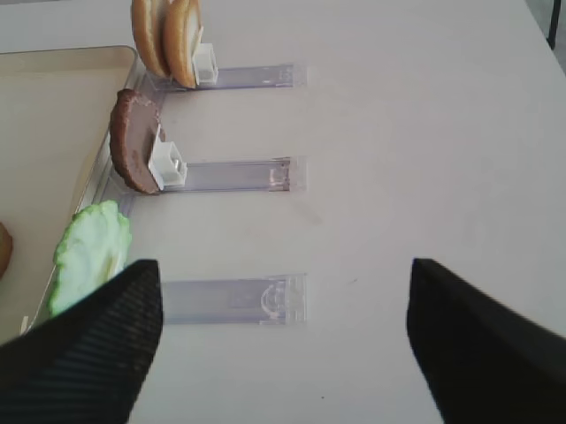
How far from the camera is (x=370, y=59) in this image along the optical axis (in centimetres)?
50.4

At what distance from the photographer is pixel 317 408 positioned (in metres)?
0.29

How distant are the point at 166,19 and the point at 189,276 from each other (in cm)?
25.6

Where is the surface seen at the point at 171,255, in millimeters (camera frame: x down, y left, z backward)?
(49, 98, -370)

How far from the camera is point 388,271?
0.34 m

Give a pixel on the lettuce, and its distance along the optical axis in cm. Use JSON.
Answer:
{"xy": [89, 252], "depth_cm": 28.1}

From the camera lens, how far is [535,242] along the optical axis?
0.35 meters

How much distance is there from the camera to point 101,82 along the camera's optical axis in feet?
1.71

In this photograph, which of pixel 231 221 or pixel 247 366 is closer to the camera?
pixel 247 366

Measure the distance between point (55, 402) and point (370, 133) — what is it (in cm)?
39.7

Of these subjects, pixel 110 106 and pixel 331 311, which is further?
pixel 110 106

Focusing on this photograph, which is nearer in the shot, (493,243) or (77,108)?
(493,243)

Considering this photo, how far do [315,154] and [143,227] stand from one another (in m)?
0.17

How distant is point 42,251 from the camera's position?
382 millimetres

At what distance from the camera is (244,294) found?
342mm

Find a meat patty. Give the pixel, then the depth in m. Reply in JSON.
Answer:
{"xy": [133, 153], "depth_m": 0.352}

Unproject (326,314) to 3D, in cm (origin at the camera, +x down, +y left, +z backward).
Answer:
(8.8, -3.1, -32.7)

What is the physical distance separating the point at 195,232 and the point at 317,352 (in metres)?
0.15

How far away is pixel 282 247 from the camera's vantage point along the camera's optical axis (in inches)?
14.34
